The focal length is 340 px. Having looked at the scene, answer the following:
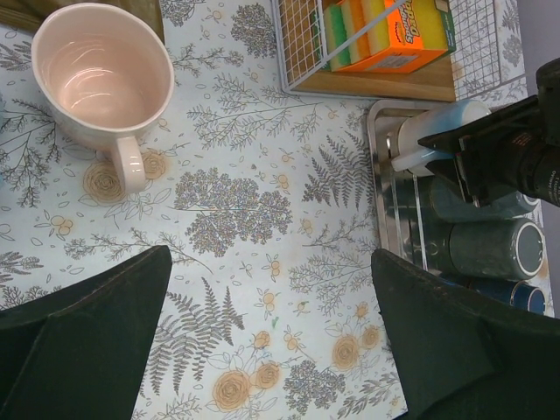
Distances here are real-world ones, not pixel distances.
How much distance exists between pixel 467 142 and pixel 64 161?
36.9 centimetres

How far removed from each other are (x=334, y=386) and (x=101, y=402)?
1.208ft

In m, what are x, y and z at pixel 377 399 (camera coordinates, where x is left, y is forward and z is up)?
(-0.133, 0.433, -0.237)

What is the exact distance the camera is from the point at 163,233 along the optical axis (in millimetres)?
325

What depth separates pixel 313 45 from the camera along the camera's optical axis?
1.301 feet

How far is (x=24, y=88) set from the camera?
280 millimetres

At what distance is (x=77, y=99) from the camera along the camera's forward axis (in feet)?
0.973

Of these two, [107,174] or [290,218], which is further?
[290,218]

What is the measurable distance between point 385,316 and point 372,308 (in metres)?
0.326

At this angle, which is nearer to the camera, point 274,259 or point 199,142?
point 199,142

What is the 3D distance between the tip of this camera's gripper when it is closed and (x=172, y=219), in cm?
20.4

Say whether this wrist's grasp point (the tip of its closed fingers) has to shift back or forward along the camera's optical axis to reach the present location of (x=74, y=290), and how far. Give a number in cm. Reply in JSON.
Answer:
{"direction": "back", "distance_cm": 5.5}

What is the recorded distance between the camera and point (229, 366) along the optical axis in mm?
347

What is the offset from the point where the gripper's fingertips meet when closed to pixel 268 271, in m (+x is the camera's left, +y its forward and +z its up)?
(0.004, 0.223, -0.045)

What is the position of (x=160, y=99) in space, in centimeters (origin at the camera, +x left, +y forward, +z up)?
(8.7, 26.5, 8.8)

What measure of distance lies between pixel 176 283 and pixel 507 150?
33.3 cm

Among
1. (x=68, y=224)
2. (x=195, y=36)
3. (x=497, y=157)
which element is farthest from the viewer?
(x=195, y=36)

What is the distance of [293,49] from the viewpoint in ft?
1.271

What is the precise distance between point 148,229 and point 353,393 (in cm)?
31.3

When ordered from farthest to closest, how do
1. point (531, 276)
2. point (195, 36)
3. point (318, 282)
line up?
point (531, 276)
point (318, 282)
point (195, 36)

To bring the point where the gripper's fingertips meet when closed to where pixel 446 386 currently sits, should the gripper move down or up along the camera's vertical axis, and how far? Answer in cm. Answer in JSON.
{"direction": "down", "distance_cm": 2.5}

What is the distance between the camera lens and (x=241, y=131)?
36.7 cm

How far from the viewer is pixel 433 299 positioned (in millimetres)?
92

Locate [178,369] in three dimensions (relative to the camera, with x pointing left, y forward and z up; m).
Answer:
(0.090, 0.324, -0.149)

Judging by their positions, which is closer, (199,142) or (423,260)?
(199,142)

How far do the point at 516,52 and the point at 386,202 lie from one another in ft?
1.456

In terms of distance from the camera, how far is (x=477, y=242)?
47.0 centimetres
